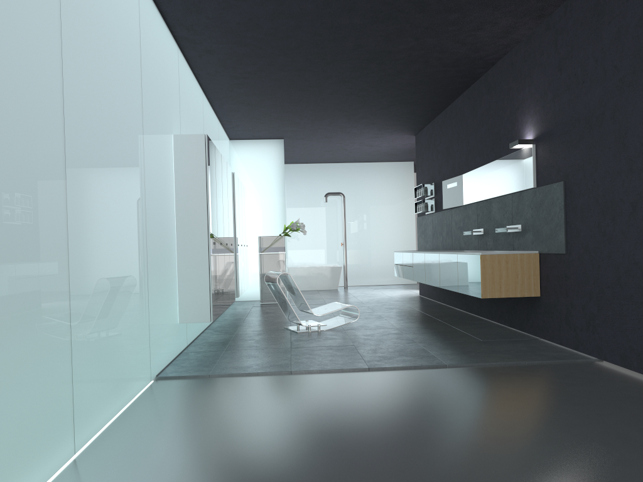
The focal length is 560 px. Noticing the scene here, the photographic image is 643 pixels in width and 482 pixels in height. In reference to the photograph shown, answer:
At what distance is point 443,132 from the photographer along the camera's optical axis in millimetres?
10823

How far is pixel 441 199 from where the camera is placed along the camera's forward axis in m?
11.1

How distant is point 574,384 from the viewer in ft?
15.5

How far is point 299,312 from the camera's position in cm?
1039

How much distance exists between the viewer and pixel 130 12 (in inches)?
191

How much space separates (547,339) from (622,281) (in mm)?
1720

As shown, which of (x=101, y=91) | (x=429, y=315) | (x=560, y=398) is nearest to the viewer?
(x=101, y=91)

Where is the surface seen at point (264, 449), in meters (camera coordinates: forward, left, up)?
(3.38, 0.35, -1.19)

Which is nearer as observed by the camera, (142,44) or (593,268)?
(142,44)

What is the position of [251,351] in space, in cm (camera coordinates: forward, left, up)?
(654, 82, -116)

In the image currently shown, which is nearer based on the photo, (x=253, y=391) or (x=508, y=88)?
(x=253, y=391)

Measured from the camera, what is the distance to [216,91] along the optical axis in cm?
906

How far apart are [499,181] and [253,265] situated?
667 cm

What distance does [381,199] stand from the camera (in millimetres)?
17043

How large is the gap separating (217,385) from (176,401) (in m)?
0.56

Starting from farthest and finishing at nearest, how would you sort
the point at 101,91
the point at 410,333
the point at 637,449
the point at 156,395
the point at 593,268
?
1. the point at 410,333
2. the point at 593,268
3. the point at 156,395
4. the point at 101,91
5. the point at 637,449

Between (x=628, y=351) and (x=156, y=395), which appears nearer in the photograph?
(x=156, y=395)

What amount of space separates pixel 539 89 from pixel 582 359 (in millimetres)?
3235

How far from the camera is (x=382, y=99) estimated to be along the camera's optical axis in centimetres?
982

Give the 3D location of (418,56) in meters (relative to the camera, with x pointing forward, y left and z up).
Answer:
(7.65, -1.33, 2.70)

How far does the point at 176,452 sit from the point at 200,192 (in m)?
3.73

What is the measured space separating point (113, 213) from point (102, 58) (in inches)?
44.6

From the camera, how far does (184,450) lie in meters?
3.41
